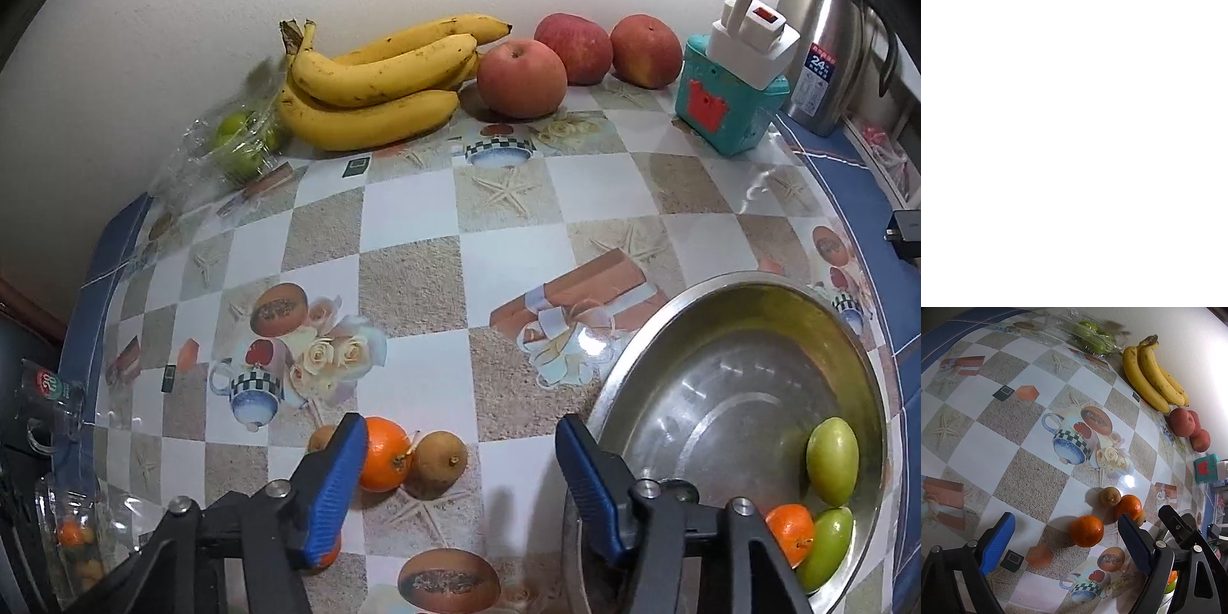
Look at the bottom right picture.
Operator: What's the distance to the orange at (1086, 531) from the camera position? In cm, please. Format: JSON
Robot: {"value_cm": 13.1}
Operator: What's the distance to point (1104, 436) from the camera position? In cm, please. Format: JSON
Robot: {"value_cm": 20.1}
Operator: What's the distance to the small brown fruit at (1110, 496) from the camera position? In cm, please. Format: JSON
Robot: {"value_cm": 16.1}
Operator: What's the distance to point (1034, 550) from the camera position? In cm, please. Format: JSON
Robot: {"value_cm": 13.1}
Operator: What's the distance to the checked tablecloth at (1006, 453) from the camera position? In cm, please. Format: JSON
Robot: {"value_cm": 14.5}
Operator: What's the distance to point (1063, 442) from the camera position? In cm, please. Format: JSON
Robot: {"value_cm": 17.5}
